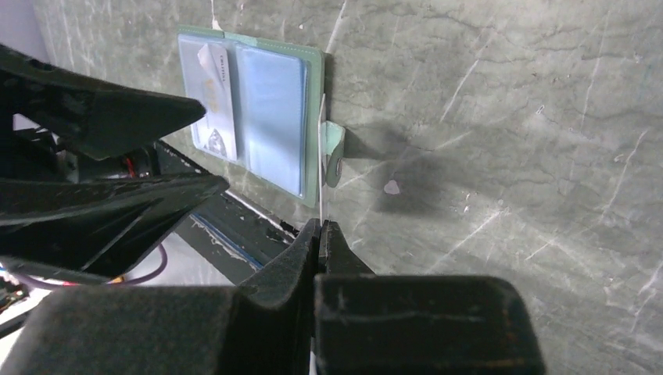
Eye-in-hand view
[request] Depth difference? the surface at (x=516, y=284) vs. the surface at (x=471, y=355).
(A) 28.5 cm
(B) 13.7 cm
[reply] B
[request] How far into the scene is the surface at (x=503, y=78), counting from the camera?
(A) 8.1 cm
(B) 4.7 cm
(C) 14.0 cm
[reply] C
[request] In terms of depth, which comes first from the camera: the surface at (x=265, y=234) or the surface at (x=607, y=94)?
(A) the surface at (x=265, y=234)
(B) the surface at (x=607, y=94)
[reply] B
[request] Distance from camera: which is greater, the surface at (x=613, y=55) or the surface at (x=344, y=103)?
(A) the surface at (x=344, y=103)
(B) the surface at (x=613, y=55)
[reply] A
[request] Tell me how far it is between the surface at (x=503, y=78) and the surface at (x=471, y=355).
(A) 22.3 cm
(B) 13.8 cm
[reply] B
